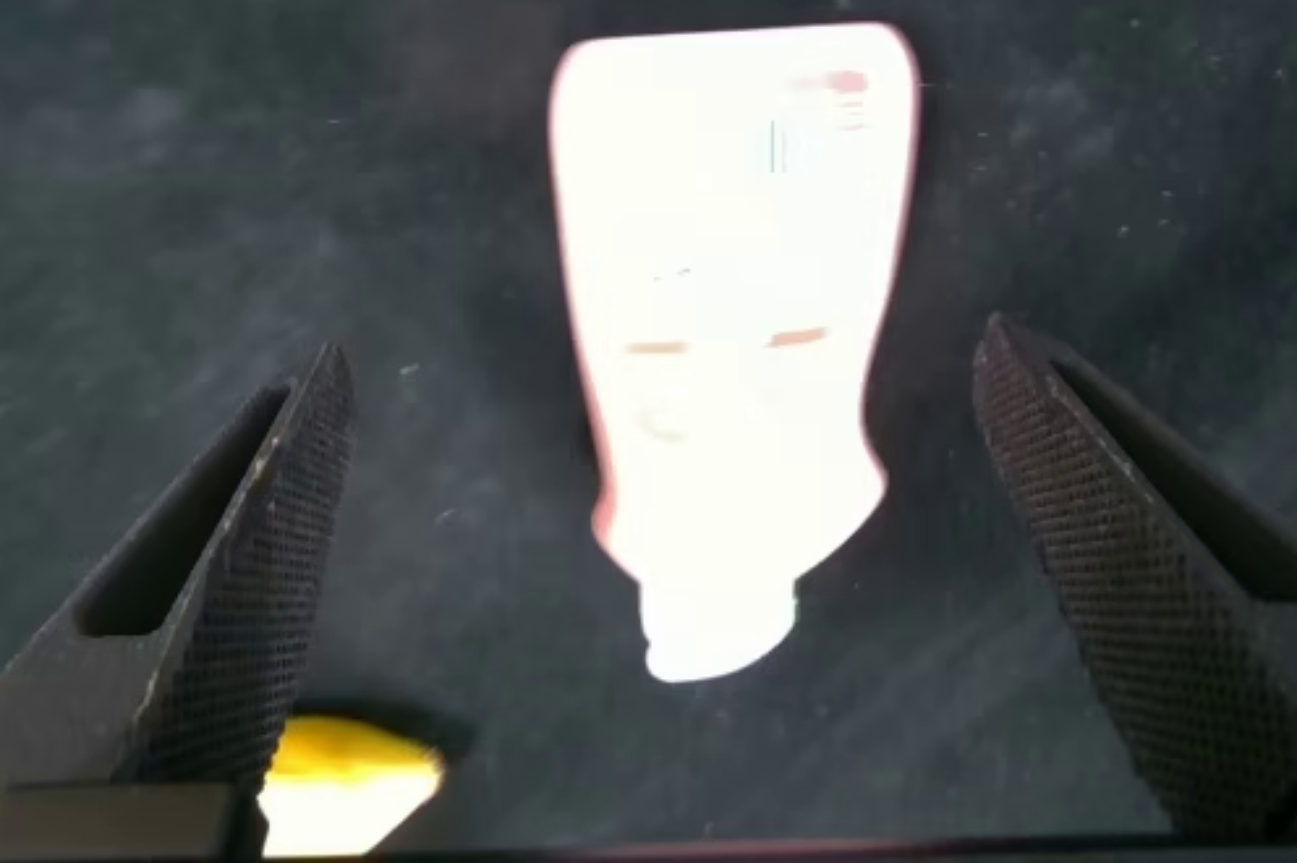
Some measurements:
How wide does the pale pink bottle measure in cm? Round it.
5 centimetres.

